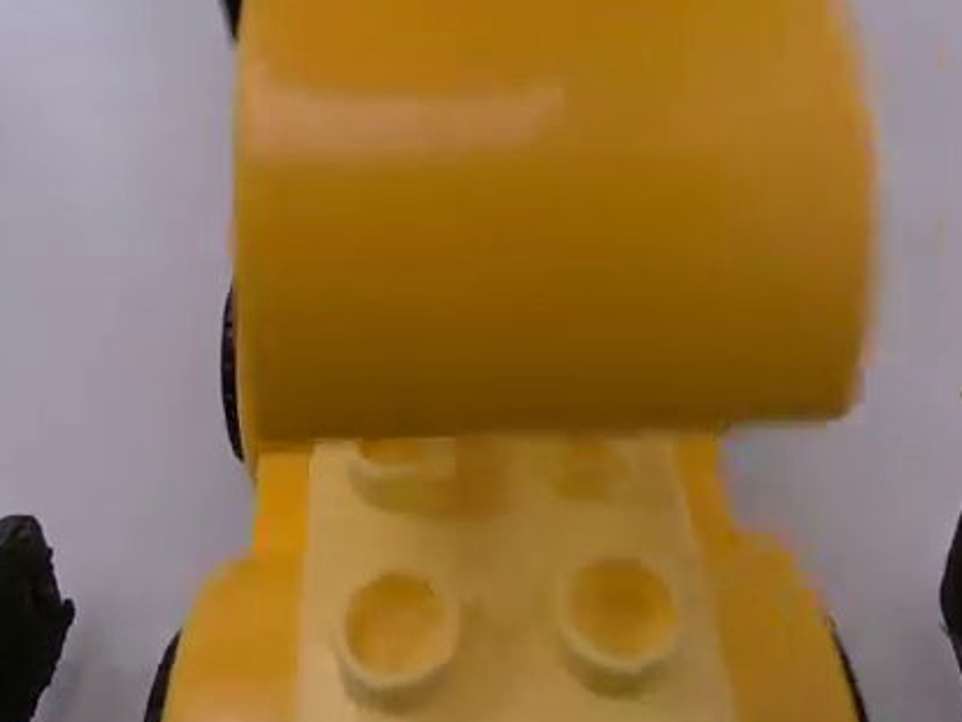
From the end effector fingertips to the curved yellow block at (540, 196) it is 2.4 in.
